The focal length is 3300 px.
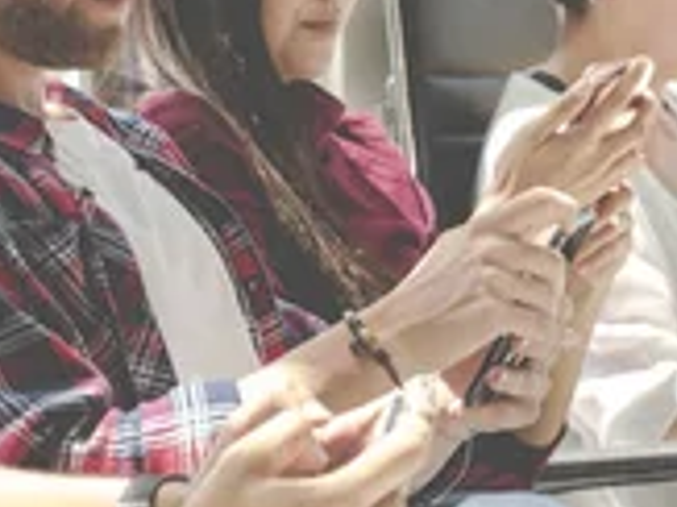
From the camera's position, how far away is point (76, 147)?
2.35 m

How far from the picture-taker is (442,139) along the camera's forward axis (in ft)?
11.1

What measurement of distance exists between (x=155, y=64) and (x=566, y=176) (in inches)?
14.2

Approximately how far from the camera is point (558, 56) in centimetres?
343

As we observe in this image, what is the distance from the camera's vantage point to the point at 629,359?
3097mm

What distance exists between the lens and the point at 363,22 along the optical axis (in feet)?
12.9

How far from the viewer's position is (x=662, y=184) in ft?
10.6

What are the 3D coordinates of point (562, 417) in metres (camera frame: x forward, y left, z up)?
(2.71, -0.18, -0.13)

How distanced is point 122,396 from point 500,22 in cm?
131

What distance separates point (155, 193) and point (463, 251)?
251mm

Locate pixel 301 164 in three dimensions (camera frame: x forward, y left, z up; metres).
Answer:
(2.75, 0.03, 0.07)

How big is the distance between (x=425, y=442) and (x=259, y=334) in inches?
29.0

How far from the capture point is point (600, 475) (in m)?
2.84

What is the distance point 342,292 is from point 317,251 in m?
0.04

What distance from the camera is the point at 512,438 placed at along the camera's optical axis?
2671 millimetres

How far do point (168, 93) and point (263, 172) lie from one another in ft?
0.34

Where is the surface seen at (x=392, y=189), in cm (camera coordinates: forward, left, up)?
(293, -5, 6)

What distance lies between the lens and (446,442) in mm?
2364
